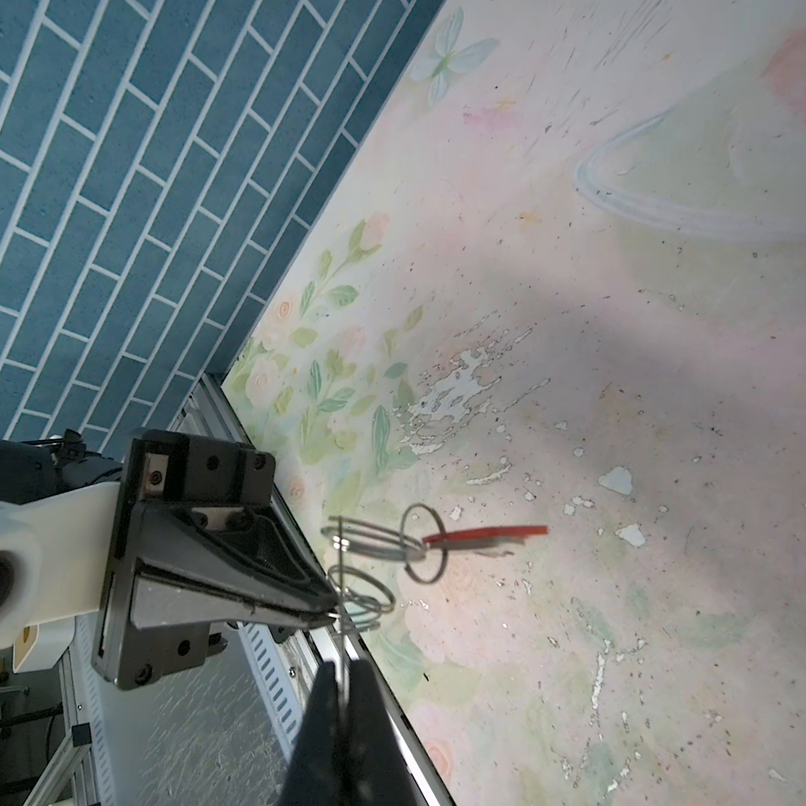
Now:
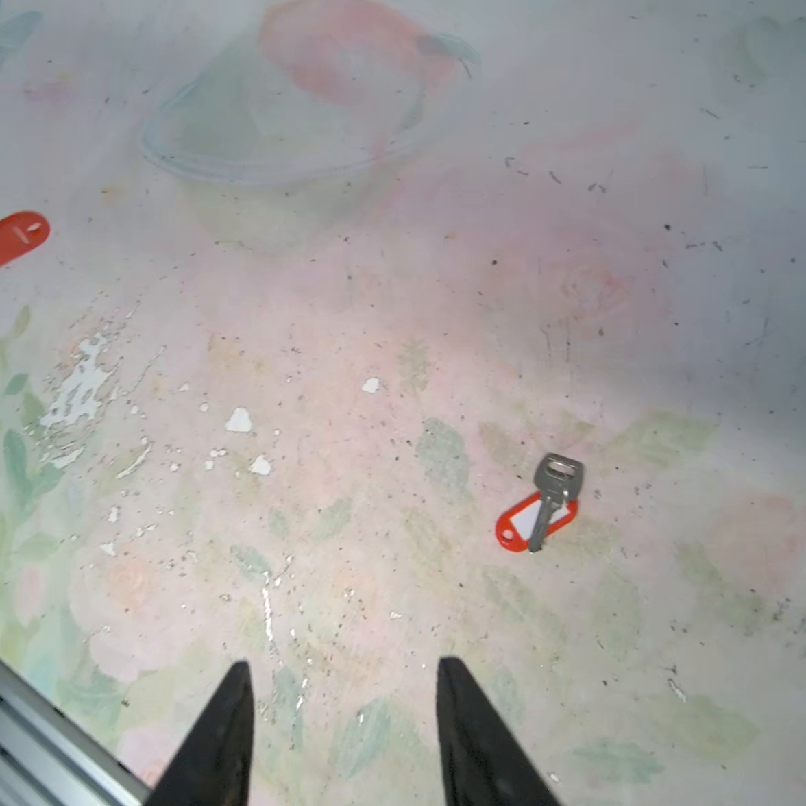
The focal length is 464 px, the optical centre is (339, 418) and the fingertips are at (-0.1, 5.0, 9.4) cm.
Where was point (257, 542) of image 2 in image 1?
[605, 608]
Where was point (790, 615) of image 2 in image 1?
out of view
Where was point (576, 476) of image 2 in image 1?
out of view
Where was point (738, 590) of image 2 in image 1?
out of view
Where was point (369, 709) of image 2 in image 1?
out of view
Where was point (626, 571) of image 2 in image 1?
out of view
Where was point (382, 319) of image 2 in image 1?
out of view
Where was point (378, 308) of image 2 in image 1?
out of view
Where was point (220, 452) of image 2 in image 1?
[585, 502]
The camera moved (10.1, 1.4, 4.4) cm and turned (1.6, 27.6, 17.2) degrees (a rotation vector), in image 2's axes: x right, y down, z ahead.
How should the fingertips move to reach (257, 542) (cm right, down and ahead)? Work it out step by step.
Same point in image 1: (605, 608)
Lens distortion: small
Corrected for the turn = (605, 608) rotated by (-1.6, -27.6, -17.2) degrees = (399, 549)
Parallax in x = 399 - 257 = 142 px
Pixels from centre = 399 - 339 = 60 px
Depth = (focal length · move right - pixels from centre · move ahead) / parallax = (464 · 10.1 - 60 · 4.4) / 142 = (4686.4 - 264) / 142 = 4422.4 / 142 = 31.1 cm
Right of the camera ≈ -5.6 cm
Down from the camera ≈ 7.8 cm
Offset = (right, down, depth) - fingertips = (-5.6, 7.8, 31.1) - (-0.1, 5.0, 9.4) = (-5.5, 2.8, 21.7) cm
Is that point where the fingertips would close? no
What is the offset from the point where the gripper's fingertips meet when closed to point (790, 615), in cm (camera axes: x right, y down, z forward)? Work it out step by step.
Same point in image 1: out of view, so can't triangulate
Depth ≈ 23.1 cm
Right of the camera ≈ 22.5 cm
Down from the camera ≈ 9.1 cm
Offset = (right, down, depth) - fingertips = (22.5, 9.1, 23.1) - (-0.1, 5.0, 9.4) = (22.6, 4.1, 13.7) cm
Is that point where the fingertips would close? no
